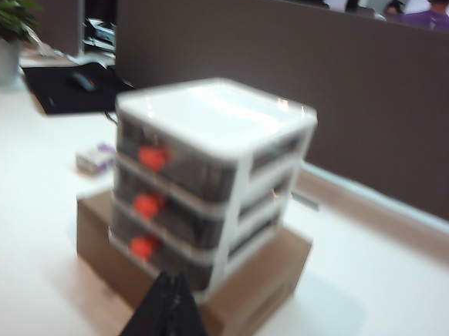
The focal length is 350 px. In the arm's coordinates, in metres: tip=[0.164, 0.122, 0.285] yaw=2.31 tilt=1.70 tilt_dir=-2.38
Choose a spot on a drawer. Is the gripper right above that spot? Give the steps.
Drawer: pixel (210, 182)
Going straight down, the gripper lands: below the image
Error right in the image ~ 0.018 m
Error up in the image ~ 0.157 m
Image right, in the arm's axes = (cos(yaw), sin(yaw)) = (cos(2.31), sin(2.31)) = (-0.674, 0.739)
Image up, in the arm's axes = (-sin(yaw), cos(yaw)) = (-0.739, -0.674)
Move = error right * image right + error up * image up = 0.018 * (-0.674, 0.739) + 0.157 * (-0.739, -0.674) = (-0.128, -0.093) m
New position = tip + move = (0.164, 0.122) + (-0.128, -0.093) = (0.036, 0.029) m
Distance to move = sqrt((-0.128)**2 + (-0.093)**2) = 0.158 m
Lined up (within 0.02 m)? 0.158 >= 0.02, so no
